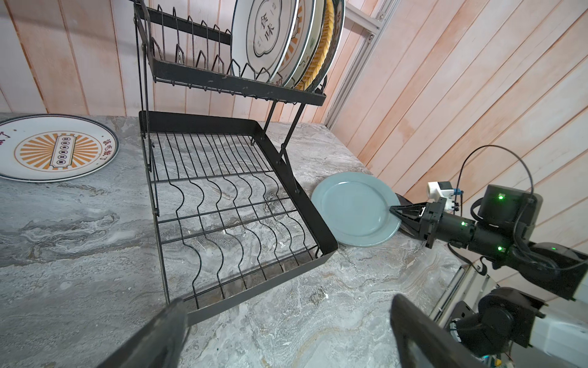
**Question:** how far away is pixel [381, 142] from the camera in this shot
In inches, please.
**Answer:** 32.8 inches.

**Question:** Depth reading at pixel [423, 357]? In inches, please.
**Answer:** 2.9 inches.

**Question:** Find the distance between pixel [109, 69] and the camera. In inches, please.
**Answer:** 18.2 inches.

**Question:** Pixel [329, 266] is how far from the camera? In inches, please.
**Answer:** 17.1 inches.

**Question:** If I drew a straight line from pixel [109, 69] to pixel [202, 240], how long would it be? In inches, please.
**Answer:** 16.9 inches.

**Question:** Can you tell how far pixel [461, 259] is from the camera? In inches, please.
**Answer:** 25.2 inches.

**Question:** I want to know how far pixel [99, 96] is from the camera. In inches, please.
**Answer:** 19.0 inches.

